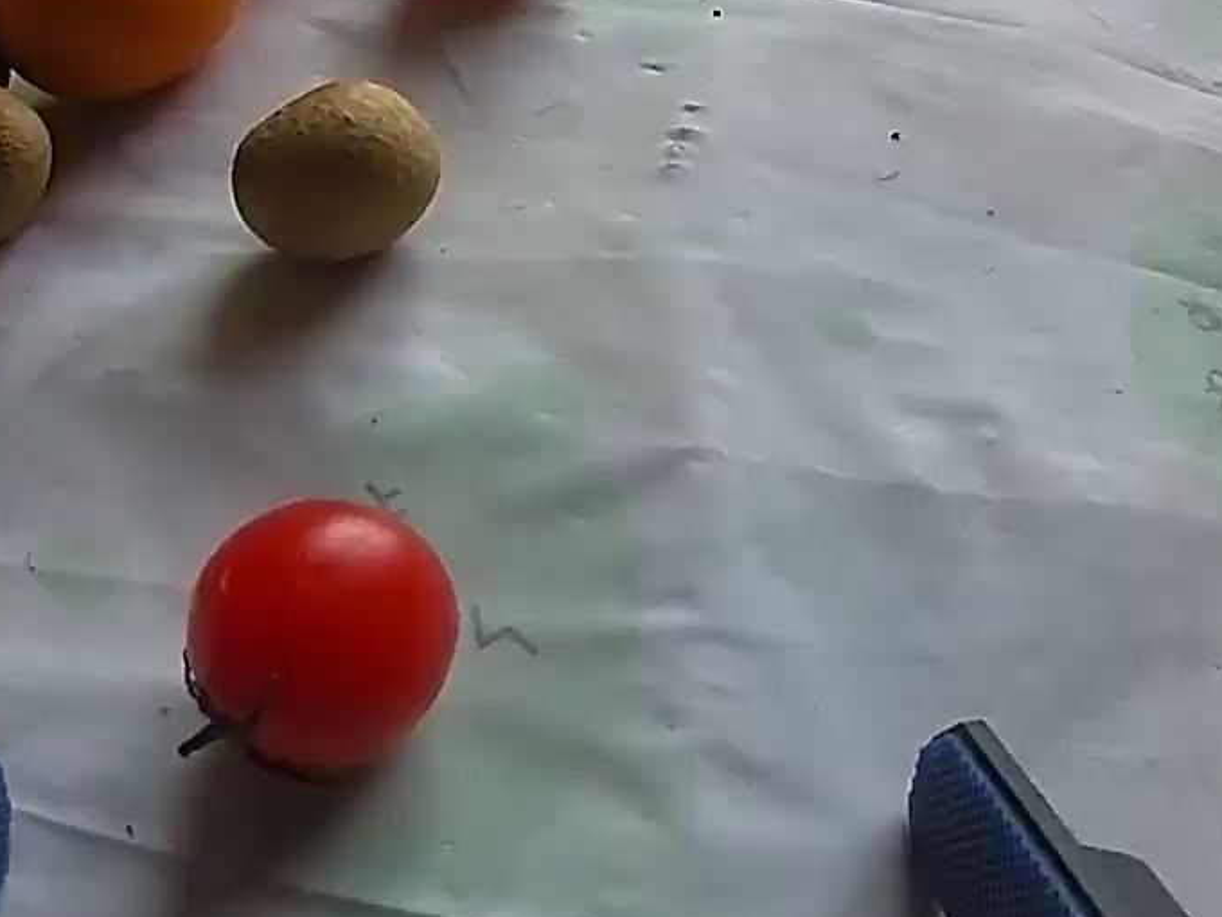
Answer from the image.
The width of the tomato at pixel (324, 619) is 26 mm.
